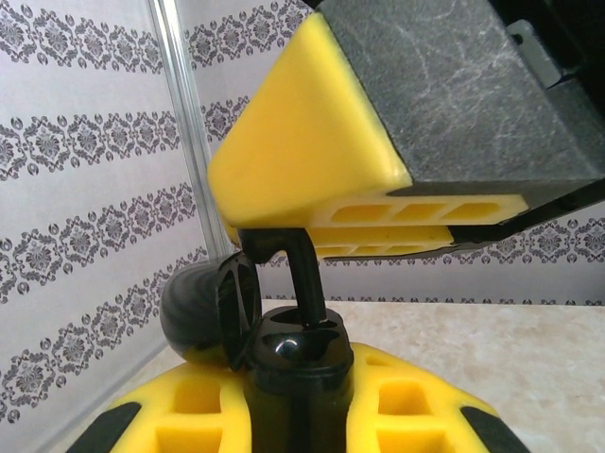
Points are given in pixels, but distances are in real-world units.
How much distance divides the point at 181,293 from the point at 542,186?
0.07 meters

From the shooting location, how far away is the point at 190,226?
0.73 metres

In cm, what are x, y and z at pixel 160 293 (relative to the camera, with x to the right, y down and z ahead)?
(-23.6, 11.0, 64.4)

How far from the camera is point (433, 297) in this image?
66.0cm

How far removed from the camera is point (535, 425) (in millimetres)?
347

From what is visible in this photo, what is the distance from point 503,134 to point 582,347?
0.51 meters

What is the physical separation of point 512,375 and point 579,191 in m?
0.41

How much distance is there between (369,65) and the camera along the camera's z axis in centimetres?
6.2

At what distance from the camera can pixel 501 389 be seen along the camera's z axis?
39.5 cm

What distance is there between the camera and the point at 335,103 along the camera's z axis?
6.1cm

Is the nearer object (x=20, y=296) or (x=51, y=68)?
(x=20, y=296)

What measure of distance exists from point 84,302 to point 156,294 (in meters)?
0.14

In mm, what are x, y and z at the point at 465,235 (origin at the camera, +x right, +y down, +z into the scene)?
(46, 2, 102)

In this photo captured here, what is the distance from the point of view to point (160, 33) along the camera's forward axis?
0.66 metres

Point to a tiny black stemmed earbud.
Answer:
(304,278)

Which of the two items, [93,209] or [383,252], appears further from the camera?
[93,209]

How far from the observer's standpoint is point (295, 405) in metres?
0.06

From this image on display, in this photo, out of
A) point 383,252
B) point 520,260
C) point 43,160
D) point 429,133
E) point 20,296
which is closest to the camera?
point 429,133

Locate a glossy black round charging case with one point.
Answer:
[298,357]
